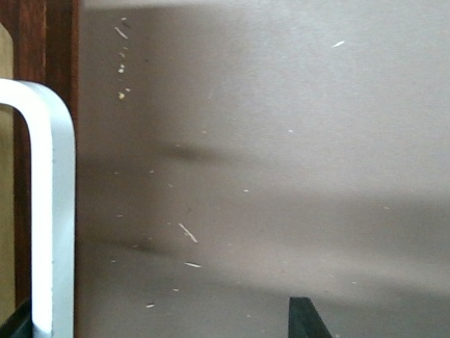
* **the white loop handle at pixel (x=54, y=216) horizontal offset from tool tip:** left by 3.4 centimeters
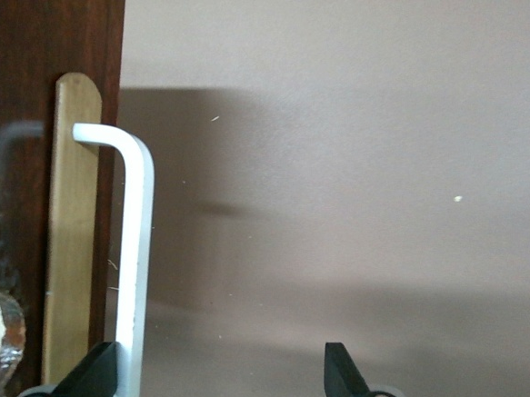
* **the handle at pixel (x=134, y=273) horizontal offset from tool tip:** left by 3.5 centimeters
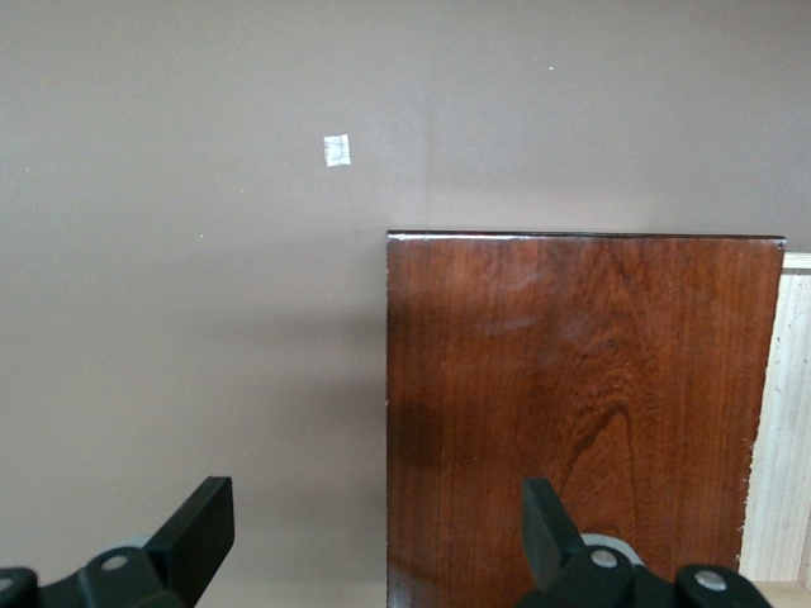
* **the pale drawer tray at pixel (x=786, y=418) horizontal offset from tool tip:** right by 34.7 centimeters
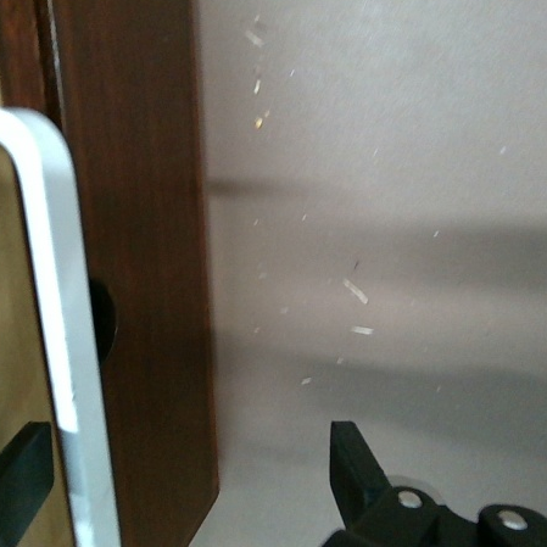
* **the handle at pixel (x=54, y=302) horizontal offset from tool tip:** left by 3.6 centimeters
